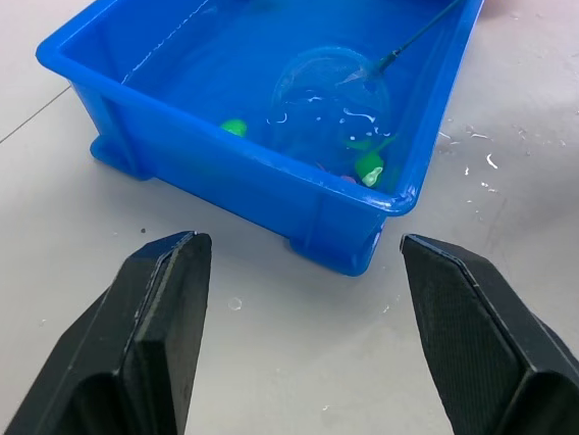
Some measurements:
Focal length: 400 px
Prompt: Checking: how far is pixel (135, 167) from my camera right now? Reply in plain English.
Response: The depth of pixel (135, 167) is 236 mm.

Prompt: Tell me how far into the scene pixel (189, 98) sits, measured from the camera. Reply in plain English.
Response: Measured from the camera, pixel (189, 98) is 272 mm away.

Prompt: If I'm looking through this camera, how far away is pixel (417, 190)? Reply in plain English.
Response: From where the picture was taken, pixel (417, 190) is about 172 mm away.

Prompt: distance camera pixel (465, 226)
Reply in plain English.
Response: Pixel (465, 226) appears at a camera distance of 252 mm.

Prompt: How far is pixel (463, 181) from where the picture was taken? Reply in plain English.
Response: In this image, the depth of pixel (463, 181) is roughly 271 mm.

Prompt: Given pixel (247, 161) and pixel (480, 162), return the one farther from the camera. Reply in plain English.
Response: Between pixel (480, 162) and pixel (247, 161), the one that lies farther from the camera is pixel (480, 162).

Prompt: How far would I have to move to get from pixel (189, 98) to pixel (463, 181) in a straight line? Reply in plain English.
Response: The distance from pixel (189, 98) to pixel (463, 181) is 195 mm.

